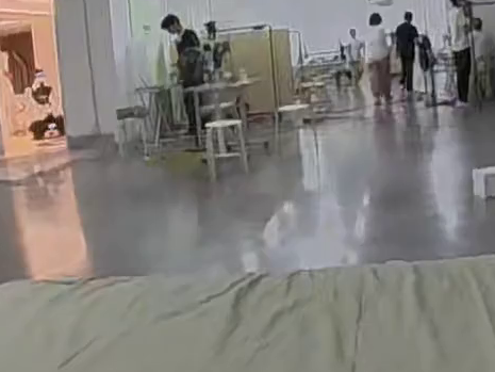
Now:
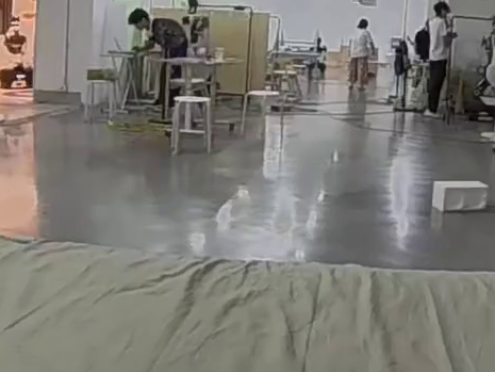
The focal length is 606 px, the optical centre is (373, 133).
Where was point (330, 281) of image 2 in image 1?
[373, 280]
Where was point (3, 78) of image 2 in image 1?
[35, 129]
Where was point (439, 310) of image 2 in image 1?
[484, 294]
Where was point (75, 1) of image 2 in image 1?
[94, 45]
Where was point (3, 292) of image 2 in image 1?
[54, 334]
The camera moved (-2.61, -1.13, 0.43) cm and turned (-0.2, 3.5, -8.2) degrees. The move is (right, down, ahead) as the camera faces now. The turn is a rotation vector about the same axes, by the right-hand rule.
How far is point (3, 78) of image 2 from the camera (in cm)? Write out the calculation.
In image 1: (35, 129)
Lens distortion: too large to triangulate
Depth by eye: about 676.8 cm
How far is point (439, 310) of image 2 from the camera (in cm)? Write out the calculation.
In image 1: (484, 294)
Lens distortion: too large to triangulate
Depth by eye: about 105.7 cm
